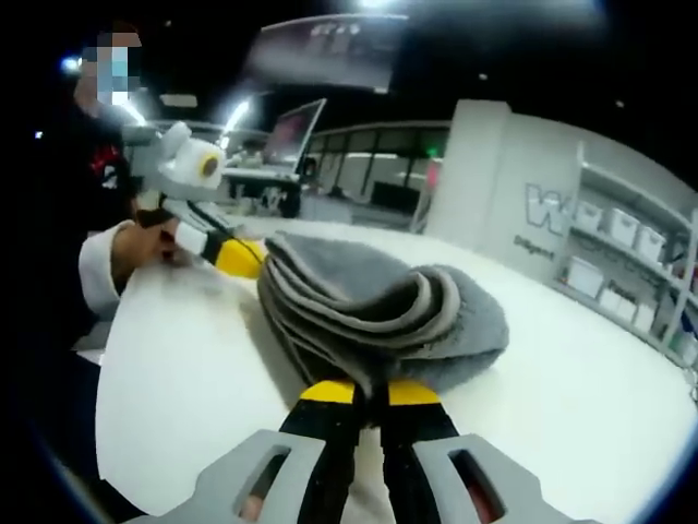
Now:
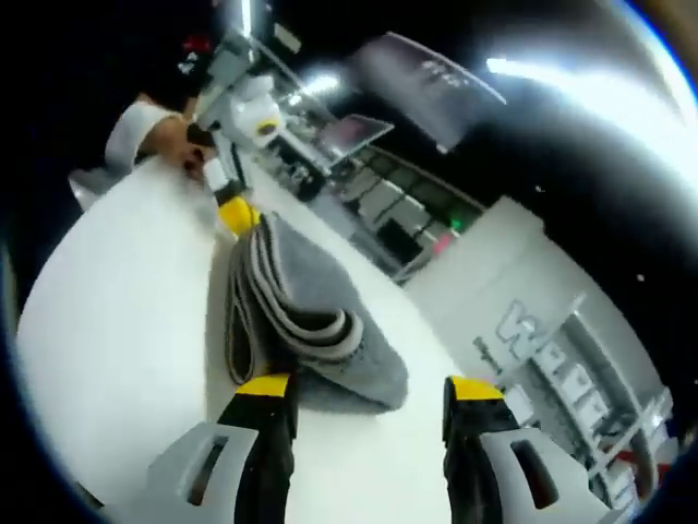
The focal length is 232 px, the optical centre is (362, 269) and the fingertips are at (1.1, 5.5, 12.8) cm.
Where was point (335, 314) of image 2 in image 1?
[415, 283]
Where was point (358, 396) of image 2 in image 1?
[469, 358]
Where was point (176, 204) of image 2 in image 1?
[179, 296]
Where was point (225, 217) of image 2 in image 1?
[227, 269]
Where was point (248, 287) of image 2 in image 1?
[298, 318]
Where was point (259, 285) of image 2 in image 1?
[306, 307]
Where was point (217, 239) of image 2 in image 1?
[238, 302]
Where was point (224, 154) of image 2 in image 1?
[185, 215]
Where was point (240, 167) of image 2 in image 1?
[210, 217]
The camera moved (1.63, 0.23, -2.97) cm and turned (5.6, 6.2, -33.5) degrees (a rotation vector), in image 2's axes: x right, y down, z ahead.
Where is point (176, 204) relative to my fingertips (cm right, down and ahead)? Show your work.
Same point in image 1: (179, 296)
Lens distortion: too large to triangulate
Depth by eye ≈ 18.7 cm
Right of the camera ≈ -20.7 cm
Down from the camera ≈ -7.3 cm
Offset = (right, down, depth) - fingertips = (-20.7, -7.3, 18.7) - (1.1, 5.5, 12.8) = (-21.8, -12.8, 5.9) cm
Between the fingers? no
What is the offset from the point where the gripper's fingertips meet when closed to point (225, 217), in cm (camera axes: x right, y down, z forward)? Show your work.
Same point in image 1: (227, 269)
Lens distortion: too large to triangulate
Depth by eye ≈ 22.0 cm
Right of the camera ≈ -15.3 cm
Down from the camera ≈ -5.8 cm
Offset = (right, down, depth) - fingertips = (-15.3, -5.8, 22.0) - (1.1, 5.5, 12.8) = (-16.4, -11.3, 9.2) cm
Between the fingers? no
